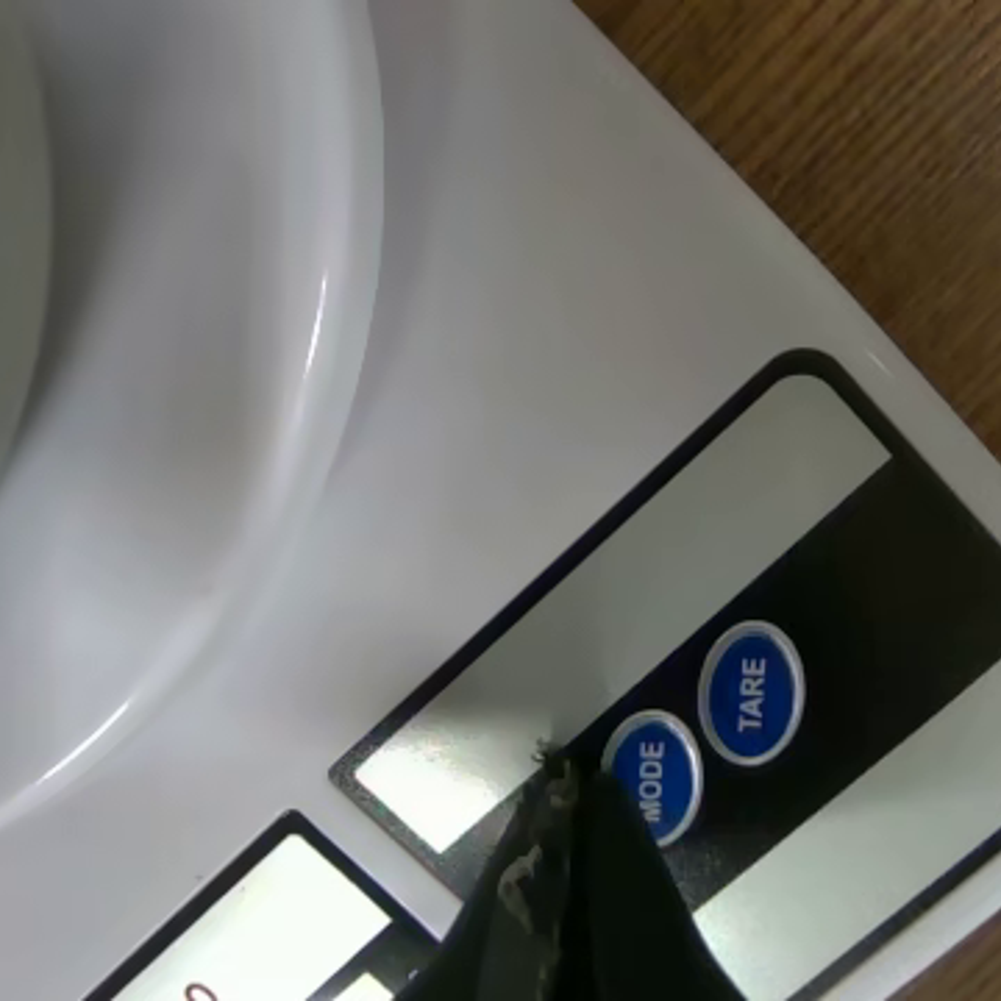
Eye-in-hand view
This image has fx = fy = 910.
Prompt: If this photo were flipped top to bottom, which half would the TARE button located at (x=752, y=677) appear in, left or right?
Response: Right.

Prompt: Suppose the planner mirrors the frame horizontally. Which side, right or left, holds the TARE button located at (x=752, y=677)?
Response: Left.

